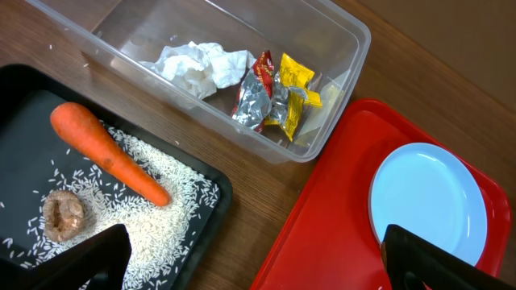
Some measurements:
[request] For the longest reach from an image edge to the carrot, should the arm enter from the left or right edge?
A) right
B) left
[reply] A
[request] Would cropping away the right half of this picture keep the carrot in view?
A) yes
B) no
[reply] A
